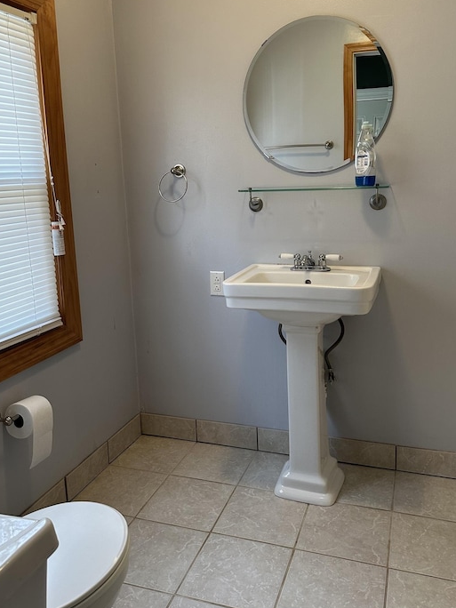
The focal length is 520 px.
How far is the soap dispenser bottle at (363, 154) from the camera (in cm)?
211.3
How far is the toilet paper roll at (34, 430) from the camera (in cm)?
181.5
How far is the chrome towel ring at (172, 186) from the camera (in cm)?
246.7
